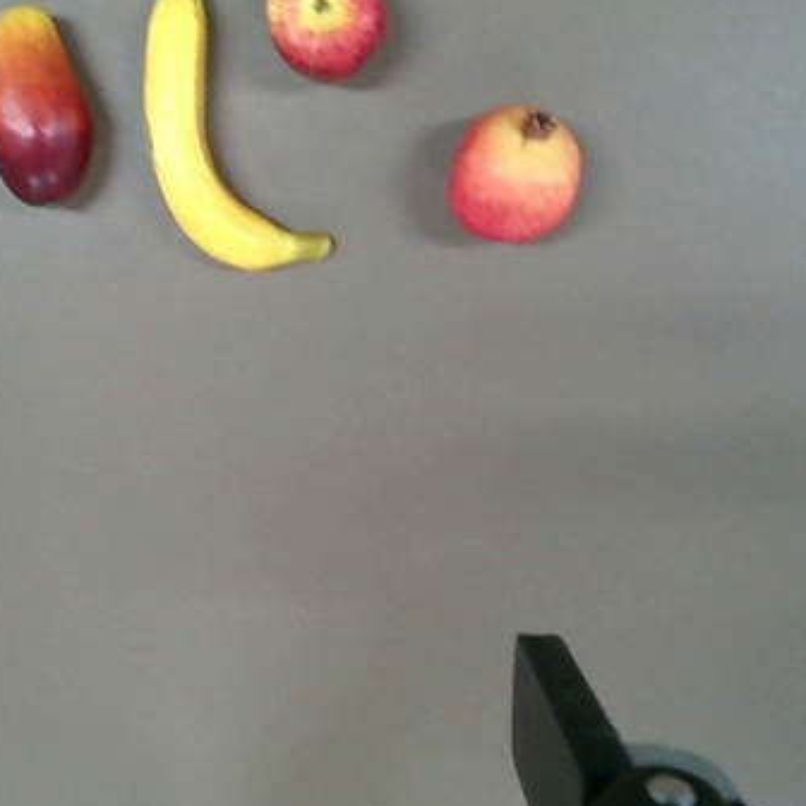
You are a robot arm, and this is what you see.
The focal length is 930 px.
### How much farther forward along the approach axis is the apple at (516, 171) than the fingertips (inches)?
About 14.4 in, forward only.

### wrist cam says up or down from the gripper's centerline for the apple at (516, 171)?
Up, in the camera frame.

### what correction lines the end effector up with the banana? horizontal and vertical
Give it in inches.
The move is 1.8 in to the left and 3.9 in up.

### How far does the hand need to go straight ahead to be even with the banana (inches)?
Still 16.6 in.

### Which way should I jog the tool to line it up with the apple at (516, 171), left or right?
right

